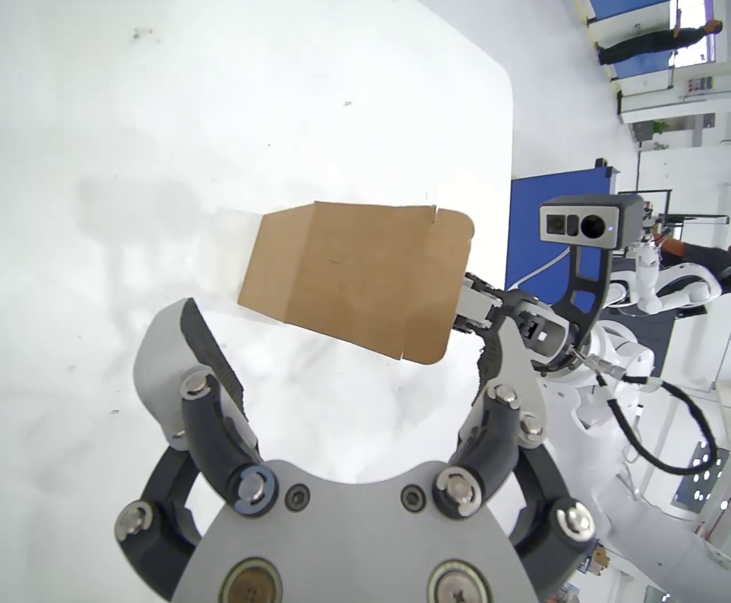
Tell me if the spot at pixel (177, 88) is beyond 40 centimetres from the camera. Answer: No.
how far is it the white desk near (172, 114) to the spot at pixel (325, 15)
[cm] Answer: 18.1
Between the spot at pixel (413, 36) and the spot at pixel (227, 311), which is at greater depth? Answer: spot at pixel (413, 36)
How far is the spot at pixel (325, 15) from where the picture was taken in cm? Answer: 23.6
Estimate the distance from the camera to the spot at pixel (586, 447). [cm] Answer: 30.1
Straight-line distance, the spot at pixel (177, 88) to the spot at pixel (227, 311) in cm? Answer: 16.1
